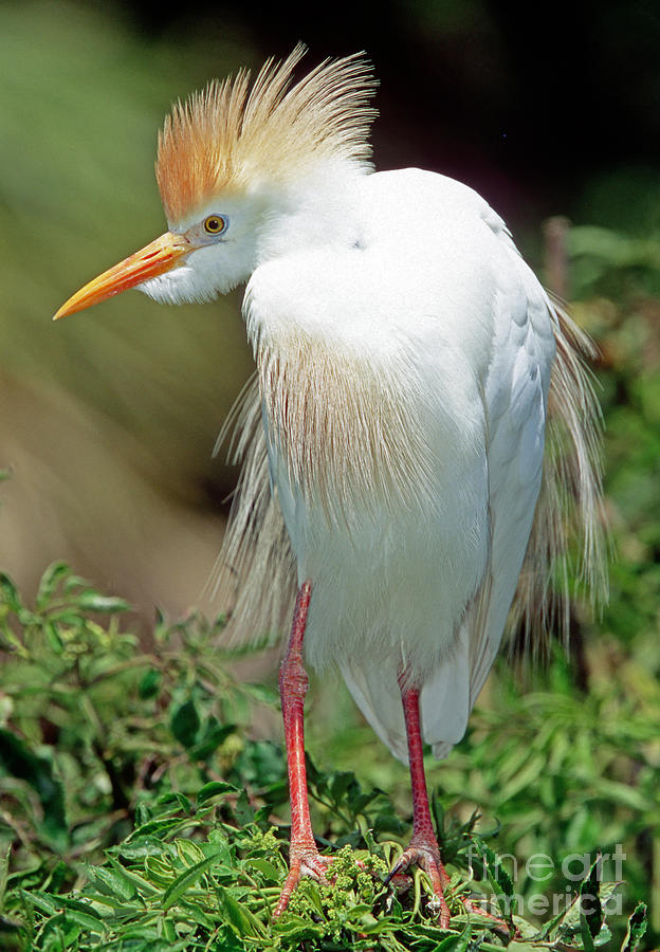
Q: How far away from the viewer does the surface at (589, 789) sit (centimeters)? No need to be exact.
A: 97
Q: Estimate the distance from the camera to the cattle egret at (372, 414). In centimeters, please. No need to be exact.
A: 76
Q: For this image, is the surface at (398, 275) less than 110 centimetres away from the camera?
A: Yes.
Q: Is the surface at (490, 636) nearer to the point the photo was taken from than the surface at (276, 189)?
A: No.
